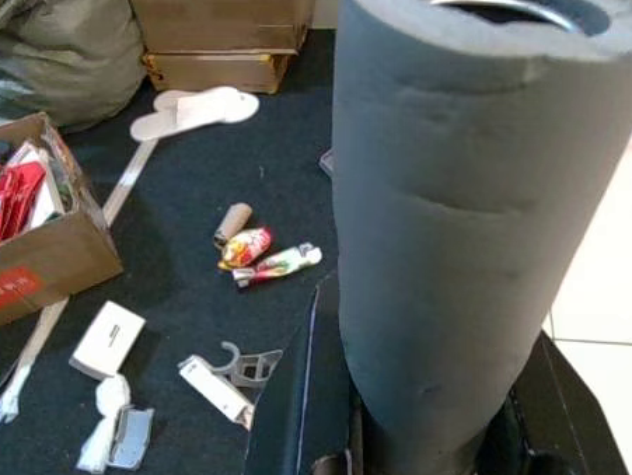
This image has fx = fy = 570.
1. pixel (492, 405) or pixel (114, 46) nearer to camera
pixel (492, 405)
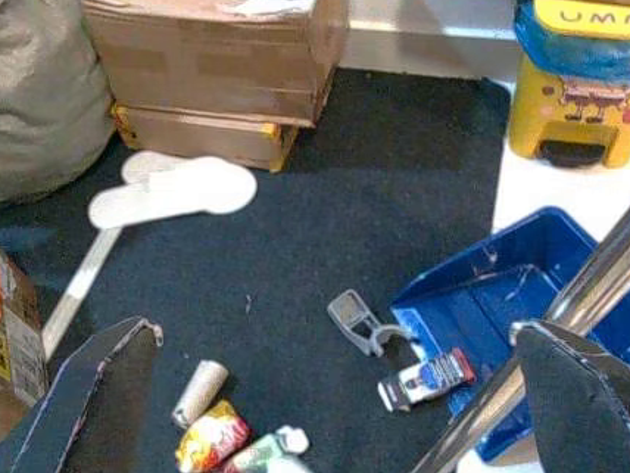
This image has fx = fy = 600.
2. pixel (273, 36) or pixel (582, 401) nearer to camera
pixel (582, 401)
